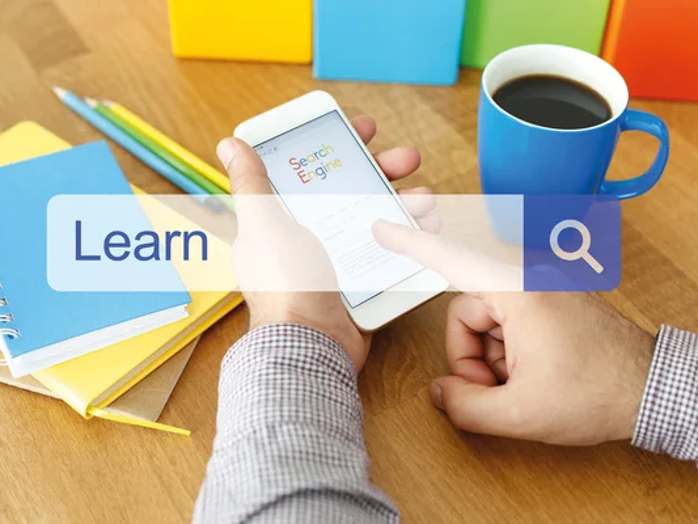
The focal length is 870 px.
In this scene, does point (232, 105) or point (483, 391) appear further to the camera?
point (232, 105)

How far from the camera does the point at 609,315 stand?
0.60 metres

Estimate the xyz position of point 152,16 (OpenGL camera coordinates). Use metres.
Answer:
(-0.22, 0.27, -0.97)

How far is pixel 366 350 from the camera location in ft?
2.16

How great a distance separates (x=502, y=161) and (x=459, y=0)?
21cm

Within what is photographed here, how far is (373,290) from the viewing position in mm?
669

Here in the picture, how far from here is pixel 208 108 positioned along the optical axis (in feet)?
2.83

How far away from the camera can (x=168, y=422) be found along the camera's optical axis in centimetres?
63

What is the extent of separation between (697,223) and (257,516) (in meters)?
0.49

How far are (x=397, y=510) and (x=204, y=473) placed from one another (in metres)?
0.14

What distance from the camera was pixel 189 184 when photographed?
0.77 m

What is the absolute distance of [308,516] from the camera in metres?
0.49

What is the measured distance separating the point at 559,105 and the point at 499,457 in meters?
0.29

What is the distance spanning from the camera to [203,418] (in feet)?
2.07

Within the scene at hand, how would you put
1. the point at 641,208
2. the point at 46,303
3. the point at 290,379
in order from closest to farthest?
the point at 290,379, the point at 46,303, the point at 641,208

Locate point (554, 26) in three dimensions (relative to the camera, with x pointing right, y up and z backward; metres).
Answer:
(0.20, 0.23, -0.85)

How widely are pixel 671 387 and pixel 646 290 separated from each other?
16cm

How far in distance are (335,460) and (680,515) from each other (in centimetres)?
24

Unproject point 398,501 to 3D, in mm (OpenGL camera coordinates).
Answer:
(34, -162, -587)

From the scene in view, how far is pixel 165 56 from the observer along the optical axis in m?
0.92

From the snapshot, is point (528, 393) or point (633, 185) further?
point (633, 185)

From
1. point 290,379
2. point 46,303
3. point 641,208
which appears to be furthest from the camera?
point 641,208

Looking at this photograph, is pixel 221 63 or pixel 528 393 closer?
pixel 528 393
